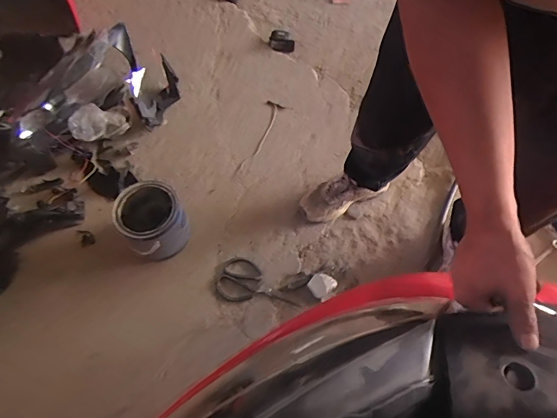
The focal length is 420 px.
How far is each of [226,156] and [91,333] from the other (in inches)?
23.84

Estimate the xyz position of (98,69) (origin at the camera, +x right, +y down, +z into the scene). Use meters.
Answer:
(-0.544, -0.424, 1.302)

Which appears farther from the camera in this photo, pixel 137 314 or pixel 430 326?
pixel 137 314

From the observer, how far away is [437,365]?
1.221ft

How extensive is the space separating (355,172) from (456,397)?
775 millimetres

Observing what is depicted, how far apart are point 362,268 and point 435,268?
20.0 cm

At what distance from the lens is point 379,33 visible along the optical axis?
1.531 metres

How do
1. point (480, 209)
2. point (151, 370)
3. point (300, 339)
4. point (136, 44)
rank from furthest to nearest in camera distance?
point (136, 44)
point (151, 370)
point (300, 339)
point (480, 209)

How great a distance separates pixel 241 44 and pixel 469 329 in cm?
137.0

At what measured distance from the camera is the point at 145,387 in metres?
0.999

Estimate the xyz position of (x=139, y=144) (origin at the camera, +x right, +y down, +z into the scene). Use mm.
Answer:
(-415, -194, 1276)

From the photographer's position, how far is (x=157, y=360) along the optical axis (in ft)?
3.355

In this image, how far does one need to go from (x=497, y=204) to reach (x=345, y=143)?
38.32 inches

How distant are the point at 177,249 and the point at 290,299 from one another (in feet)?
1.087

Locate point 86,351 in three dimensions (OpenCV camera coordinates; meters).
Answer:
(-0.456, 0.339, 1.022)

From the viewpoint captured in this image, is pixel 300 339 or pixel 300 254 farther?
pixel 300 254

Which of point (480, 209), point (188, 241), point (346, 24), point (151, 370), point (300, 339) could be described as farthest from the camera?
point (346, 24)

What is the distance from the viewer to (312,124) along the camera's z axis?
135.0 cm

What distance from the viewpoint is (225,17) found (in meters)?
1.567

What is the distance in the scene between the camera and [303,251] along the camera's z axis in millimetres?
1159

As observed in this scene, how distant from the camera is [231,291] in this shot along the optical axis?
109.3cm

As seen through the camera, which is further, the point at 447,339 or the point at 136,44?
the point at 136,44

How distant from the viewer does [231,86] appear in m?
1.429
